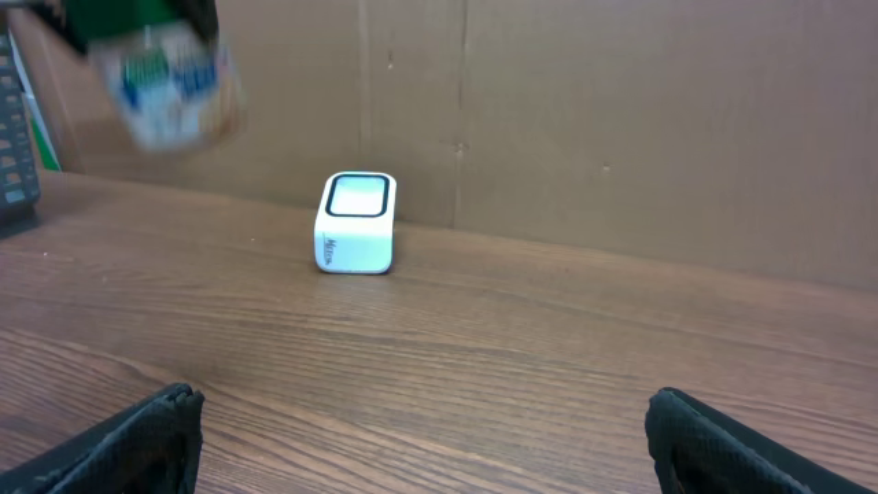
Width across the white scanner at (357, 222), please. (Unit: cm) 8.9 cm
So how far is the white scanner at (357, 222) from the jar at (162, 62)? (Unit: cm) 30.1 cm
